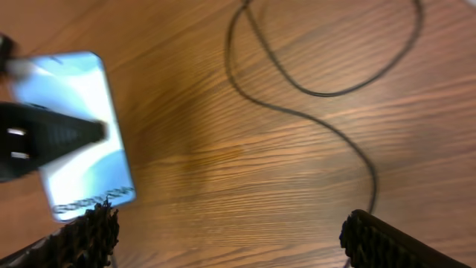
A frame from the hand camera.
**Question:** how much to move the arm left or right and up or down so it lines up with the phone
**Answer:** left 0.162 metres; up 0.024 metres

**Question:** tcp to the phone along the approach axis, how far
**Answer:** ~0.143 metres

